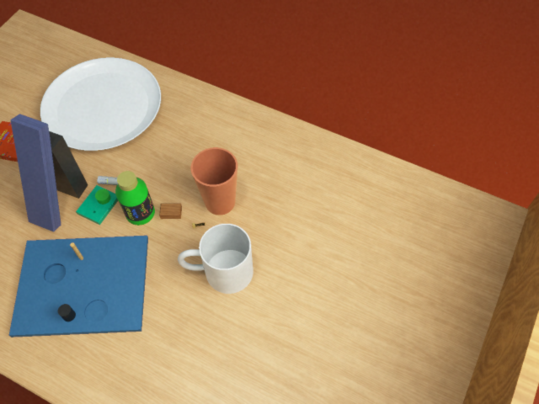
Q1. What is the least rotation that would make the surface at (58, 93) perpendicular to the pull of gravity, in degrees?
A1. approx. 25 degrees

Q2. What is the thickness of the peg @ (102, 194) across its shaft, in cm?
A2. approx. 2.4 cm

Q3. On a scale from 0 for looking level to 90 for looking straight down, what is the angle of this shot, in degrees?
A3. approx. 59 degrees

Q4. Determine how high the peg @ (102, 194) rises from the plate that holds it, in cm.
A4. approx. 1.2 cm

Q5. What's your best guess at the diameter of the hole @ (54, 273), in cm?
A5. approx. 3.6 cm

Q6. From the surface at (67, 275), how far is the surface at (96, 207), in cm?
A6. approx. 13.1 cm

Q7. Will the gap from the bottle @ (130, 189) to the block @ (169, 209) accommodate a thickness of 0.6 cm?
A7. yep

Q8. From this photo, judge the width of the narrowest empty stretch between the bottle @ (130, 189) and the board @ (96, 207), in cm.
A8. approx. 2.3 cm

